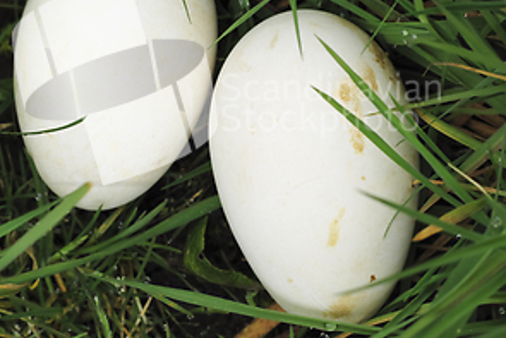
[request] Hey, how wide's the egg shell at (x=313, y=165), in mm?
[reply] About 54 millimeters
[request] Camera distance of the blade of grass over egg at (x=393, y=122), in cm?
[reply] About 26.3 centimeters
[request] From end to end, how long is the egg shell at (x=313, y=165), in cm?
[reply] About 8.4 centimeters
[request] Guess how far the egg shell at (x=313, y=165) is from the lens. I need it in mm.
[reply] About 272 millimeters
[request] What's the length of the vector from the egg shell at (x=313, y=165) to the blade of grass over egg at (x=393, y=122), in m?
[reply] About 0.025 meters
